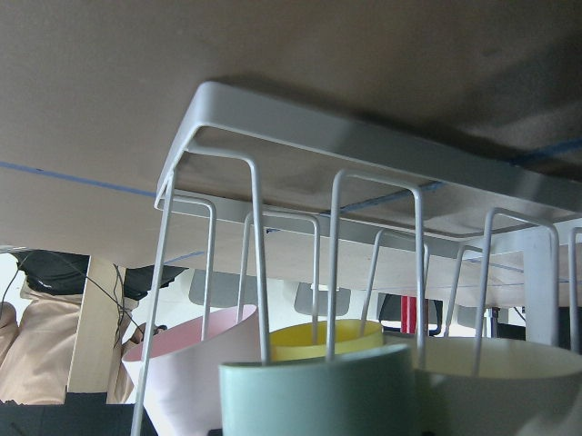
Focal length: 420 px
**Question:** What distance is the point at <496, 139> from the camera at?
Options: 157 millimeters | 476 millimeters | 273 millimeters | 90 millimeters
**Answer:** 157 millimeters

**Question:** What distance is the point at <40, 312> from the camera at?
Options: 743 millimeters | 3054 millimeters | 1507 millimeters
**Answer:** 1507 millimeters

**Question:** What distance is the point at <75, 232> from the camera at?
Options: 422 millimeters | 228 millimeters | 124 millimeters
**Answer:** 422 millimeters

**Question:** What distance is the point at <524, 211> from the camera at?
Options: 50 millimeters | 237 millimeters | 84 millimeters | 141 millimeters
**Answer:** 237 millimeters

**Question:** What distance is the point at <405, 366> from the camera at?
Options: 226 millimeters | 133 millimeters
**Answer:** 133 millimeters

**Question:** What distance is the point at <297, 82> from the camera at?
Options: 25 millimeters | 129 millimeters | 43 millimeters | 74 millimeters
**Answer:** 129 millimeters

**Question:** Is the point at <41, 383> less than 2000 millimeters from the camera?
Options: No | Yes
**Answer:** Yes

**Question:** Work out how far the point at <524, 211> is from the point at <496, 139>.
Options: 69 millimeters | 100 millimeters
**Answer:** 100 millimeters

